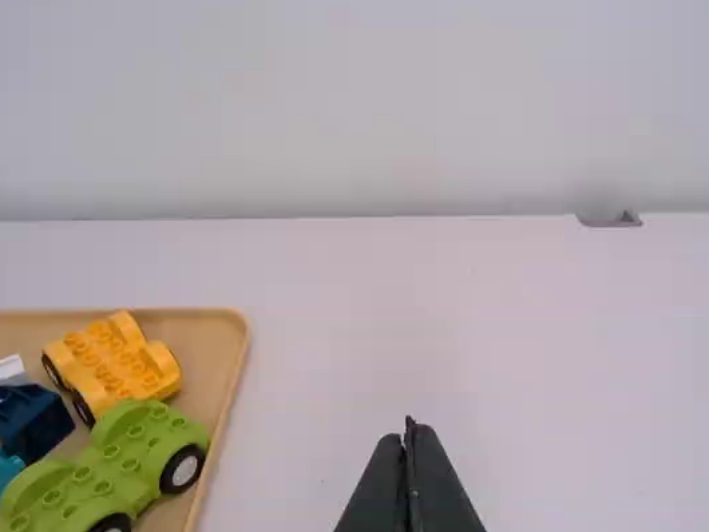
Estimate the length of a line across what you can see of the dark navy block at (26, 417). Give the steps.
Real size ≈ 4.6 cm
Opposite edges: (3, 385), (49, 449)
Apparent size = √((49 - 3)² + (449 - 385)²) = 79 px
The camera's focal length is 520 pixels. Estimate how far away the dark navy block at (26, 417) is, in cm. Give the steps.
Distance = focal length · real size / apparent size = 520 · 4.6 / 79 = 30.3 cm
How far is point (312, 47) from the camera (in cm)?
50.3
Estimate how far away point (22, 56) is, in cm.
49.2
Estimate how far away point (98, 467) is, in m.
0.275
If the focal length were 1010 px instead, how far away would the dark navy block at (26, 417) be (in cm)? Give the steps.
Distance = focal length · real size / apparent size = 1010 · 4.6 / 79 = 58.8 cm
